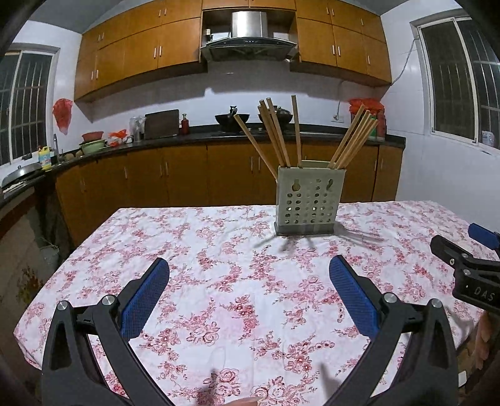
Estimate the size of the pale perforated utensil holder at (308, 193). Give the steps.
Physical size ≈ 15.3 cm
Edges: (308, 234), (312, 160)
Size in the image = √((312 − 308)² + (234 − 160)²) = 74 px
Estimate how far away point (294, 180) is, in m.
0.339
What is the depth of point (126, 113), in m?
1.732
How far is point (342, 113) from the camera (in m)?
1.837
